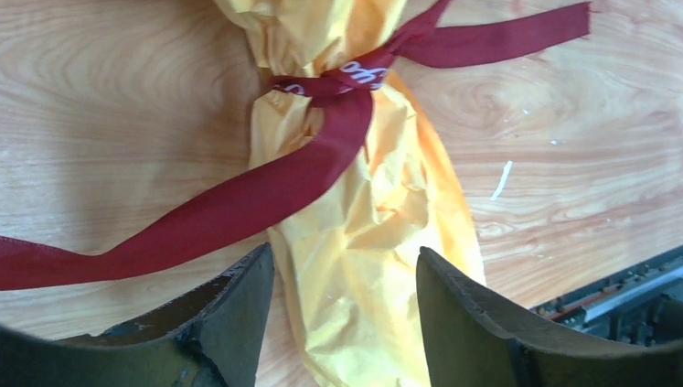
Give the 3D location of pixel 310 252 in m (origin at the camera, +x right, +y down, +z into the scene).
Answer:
(-0.013, 0.024, 0.159)

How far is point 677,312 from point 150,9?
0.567 meters

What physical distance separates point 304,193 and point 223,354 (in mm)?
69

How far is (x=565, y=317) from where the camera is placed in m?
0.358

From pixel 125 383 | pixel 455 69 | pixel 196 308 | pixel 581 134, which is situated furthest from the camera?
pixel 581 134

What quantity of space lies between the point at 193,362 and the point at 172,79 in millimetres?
130

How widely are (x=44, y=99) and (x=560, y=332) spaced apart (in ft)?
0.572

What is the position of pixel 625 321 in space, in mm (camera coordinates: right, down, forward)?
(313, 141, 420)

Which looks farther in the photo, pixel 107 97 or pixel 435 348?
pixel 107 97

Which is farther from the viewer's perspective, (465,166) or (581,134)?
(581,134)

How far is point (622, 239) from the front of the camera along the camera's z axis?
407 millimetres

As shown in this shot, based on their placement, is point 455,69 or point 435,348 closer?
point 435,348

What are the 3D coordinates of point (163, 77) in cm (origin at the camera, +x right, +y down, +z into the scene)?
(-7.3, -4.7, 16.3)

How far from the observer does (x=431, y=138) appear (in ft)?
0.659

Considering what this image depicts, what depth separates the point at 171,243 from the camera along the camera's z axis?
0.153m

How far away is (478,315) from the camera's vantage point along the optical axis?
84mm

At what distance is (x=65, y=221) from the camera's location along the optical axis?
0.490 ft

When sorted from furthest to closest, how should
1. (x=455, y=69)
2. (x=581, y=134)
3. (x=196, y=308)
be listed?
(x=581, y=134) > (x=455, y=69) > (x=196, y=308)

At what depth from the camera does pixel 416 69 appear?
235 millimetres

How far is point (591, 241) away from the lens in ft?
1.210

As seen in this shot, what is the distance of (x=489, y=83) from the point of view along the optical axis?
270 mm

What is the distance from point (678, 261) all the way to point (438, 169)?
0.516 meters

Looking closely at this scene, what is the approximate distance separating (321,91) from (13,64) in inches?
4.18
